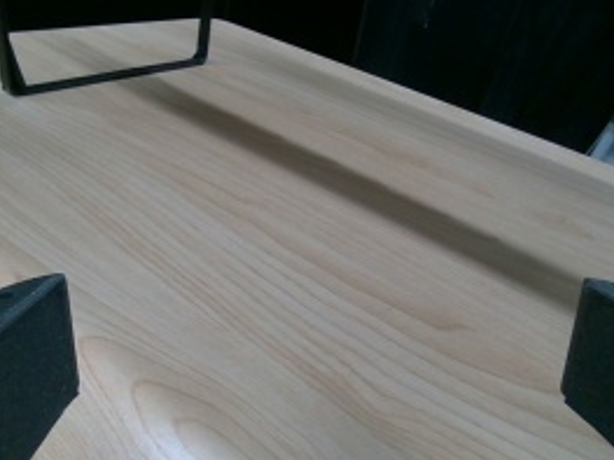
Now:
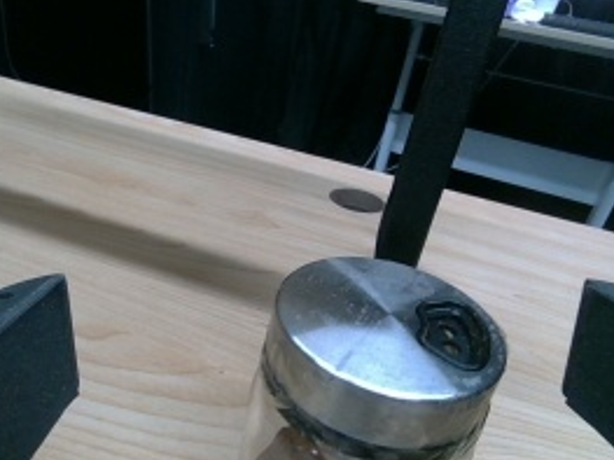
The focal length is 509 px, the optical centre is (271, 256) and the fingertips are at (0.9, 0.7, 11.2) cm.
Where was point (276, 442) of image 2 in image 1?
out of view
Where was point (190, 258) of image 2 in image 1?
[509, 256]
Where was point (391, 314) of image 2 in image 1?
out of view
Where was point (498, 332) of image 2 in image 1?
out of view
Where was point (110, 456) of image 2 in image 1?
out of view
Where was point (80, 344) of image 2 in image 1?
[425, 332]
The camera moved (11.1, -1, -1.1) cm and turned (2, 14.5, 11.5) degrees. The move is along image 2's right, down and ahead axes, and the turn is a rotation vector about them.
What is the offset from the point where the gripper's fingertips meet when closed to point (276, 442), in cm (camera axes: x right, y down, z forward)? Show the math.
Same point in image 1: out of view, so can't triangulate
Depth by eye ~ 12.1 cm
Right of the camera = (x - centre x) * depth / focal length = (276 - 271) * 12.1 / 509 = 0.1 cm
Down from the camera = (y - centre y) * depth / focal length = (442 - 256) * 12.1 / 509 = 4.4 cm
From the fingertips = (right, down, depth) - fingertips = (0.1, 4.4, 12.1) - (0.9, 0.7, 11.2) = (-0.8, 3.7, 0.9) cm
Would the fingertips close on that exact spot? no
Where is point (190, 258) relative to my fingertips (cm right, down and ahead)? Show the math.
Same point in image 1: (509, 256)
Lens distortion: small
Without the rotation = (509, 256) rotated by (-2, -14.5, -11.5) degrees = (364, 242)
Shift in x = 364 - 190 = 174 px
Pixels from centre = 364 - 271 = 93 px
Depth = (focal length * move right - pixels from centre * move ahead) / shift = (509 * 11.1 - 93 * (-1.1)) / 174 = (5649.9 - (-102.3)) / 174 = 5752.2 / 174 = 33.1 cm
Right of the camera = (x - centre x) * depth / focal length = (190 - 271) * 33.1 / 509 = -5.3 cm
Down from the camera = (y - centre y) * depth / focal length = (258 - 256) * 33.1 / 509 = 0.1 cm
From the fingertips = (right, down, depth) - fingertips = (-5.3, 0.1, 33.1) - (0.9, 0.7, 11.2) = (-6.2, -0.6, 21.9) cm
Would the fingertips close on that exact spot? no
